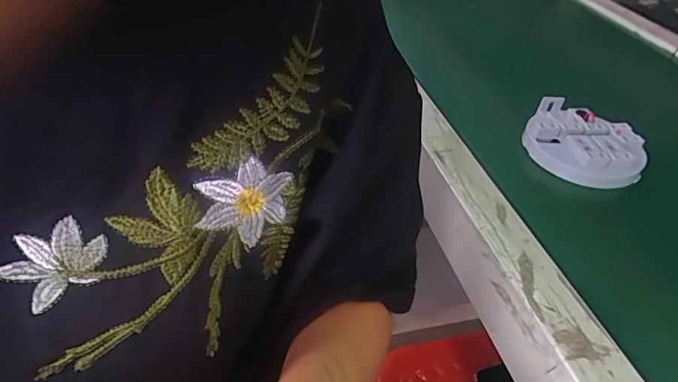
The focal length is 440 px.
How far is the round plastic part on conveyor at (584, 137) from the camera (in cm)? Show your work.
Edges: (526, 123), (642, 171)
True size ≈ 11.6 cm
Apparent size = √((642 − 526)² + (171 − 123)²) = 126 px
Distance = focal length × true size / apparent size = 440 × 11.6 / 126 = 40.5 cm
